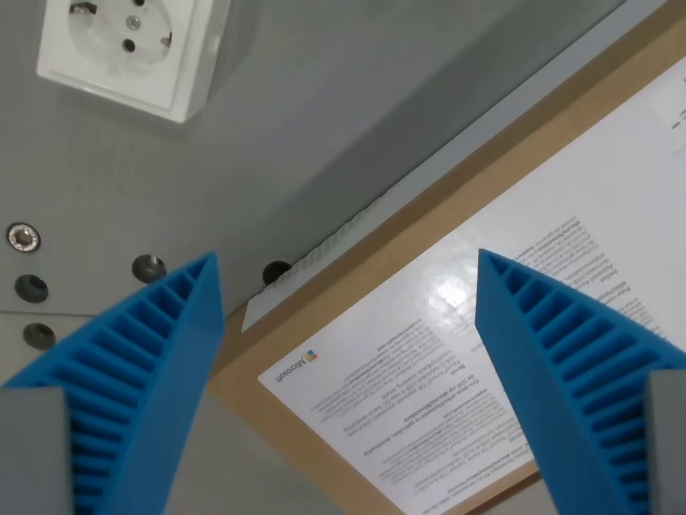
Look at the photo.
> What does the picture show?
Two blue ribbed gripper fingers are above a grey surface with a white power socket and a brown board bearing a printed Microsoft sheet.
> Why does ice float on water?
Ice floats because it is less dense than liquid water.
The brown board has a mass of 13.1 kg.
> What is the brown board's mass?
13.1 kg
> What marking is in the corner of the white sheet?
a Microsoft logo
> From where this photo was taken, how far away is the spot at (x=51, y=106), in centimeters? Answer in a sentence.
Seen from the camera, the spot at (x=51, y=106) lies at a depth of 31.4cm.
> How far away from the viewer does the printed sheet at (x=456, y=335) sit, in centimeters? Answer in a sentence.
The printed sheet at (x=456, y=335) sits 30.1cm from the camera.
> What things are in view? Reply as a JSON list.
["power socket", "printed sheet", "brown board", "grey metal surface", "screw", "holes", "blue gripper fingers"]
